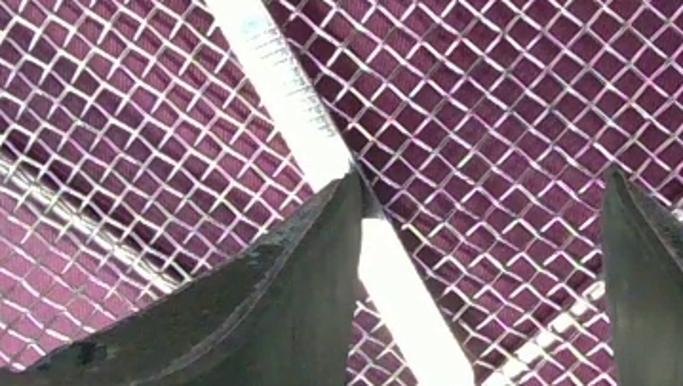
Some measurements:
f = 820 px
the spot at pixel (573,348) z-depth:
165 millimeters.
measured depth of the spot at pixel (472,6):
141 millimeters.
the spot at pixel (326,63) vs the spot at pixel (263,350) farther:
The spot at pixel (326,63).
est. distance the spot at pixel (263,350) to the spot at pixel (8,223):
115 millimeters.
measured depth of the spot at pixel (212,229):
176 millimeters.
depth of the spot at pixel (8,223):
187 millimeters.
